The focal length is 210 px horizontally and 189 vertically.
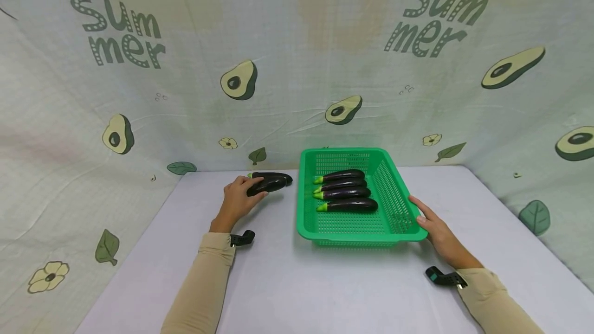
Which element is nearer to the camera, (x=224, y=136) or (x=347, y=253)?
(x=347, y=253)

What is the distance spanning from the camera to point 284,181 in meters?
0.594

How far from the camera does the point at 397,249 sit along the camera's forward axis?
1.664 ft

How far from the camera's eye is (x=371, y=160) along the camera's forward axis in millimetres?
677

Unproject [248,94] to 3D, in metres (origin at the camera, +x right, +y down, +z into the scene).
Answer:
(-0.119, -0.200, 0.526)

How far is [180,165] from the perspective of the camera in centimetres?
74.2

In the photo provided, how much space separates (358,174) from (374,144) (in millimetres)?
117

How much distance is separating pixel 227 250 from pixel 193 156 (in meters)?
0.417

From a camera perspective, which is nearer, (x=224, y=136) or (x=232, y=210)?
(x=232, y=210)

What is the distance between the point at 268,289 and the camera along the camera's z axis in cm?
43.8

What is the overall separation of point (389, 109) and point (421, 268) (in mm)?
427

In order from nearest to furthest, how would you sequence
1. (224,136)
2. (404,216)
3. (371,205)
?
(404,216), (371,205), (224,136)

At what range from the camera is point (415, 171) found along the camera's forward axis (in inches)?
28.02

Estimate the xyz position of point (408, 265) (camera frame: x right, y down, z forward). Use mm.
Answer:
(252, 245, 477)

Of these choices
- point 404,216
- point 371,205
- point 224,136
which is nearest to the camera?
point 404,216

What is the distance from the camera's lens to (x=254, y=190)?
0.567 metres

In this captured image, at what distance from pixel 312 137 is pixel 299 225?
31.2 centimetres

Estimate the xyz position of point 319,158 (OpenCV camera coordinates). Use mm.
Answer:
(79, -32, 710)

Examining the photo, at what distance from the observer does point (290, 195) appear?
672 mm

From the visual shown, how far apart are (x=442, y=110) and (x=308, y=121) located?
14.11 inches

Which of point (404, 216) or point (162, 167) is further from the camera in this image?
point (162, 167)

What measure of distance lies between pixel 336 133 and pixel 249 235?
1.287 ft

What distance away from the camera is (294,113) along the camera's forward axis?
575mm
